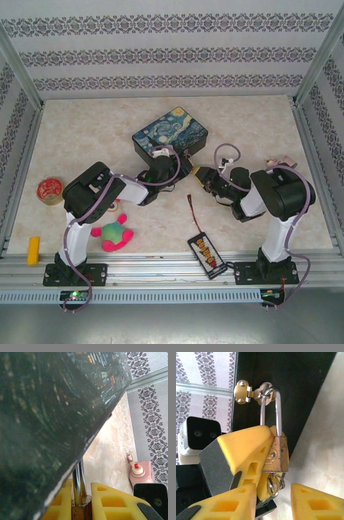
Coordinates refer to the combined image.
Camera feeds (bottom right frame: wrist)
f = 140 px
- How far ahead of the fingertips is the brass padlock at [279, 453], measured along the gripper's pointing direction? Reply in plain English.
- The brass padlock at [279, 453] is 1.5 cm ahead.
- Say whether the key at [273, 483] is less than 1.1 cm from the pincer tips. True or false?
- false
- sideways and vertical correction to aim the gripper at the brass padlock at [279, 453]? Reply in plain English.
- 0.4 cm to the right and 1.9 cm up.
